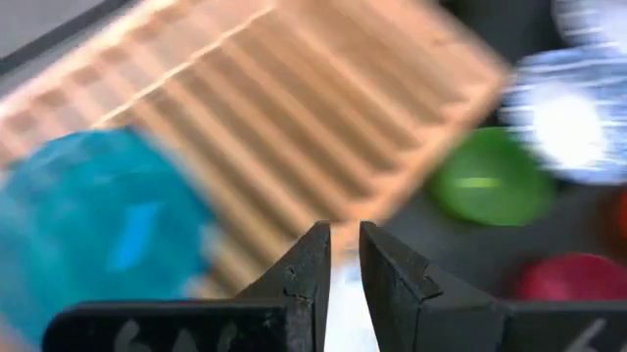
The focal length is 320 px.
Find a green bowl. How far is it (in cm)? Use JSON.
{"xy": [491, 185], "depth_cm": 40.7}
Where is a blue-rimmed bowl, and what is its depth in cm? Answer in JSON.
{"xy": [564, 107], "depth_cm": 45.0}
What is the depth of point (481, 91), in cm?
25.6
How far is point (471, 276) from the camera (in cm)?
39.4
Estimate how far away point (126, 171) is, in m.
0.18
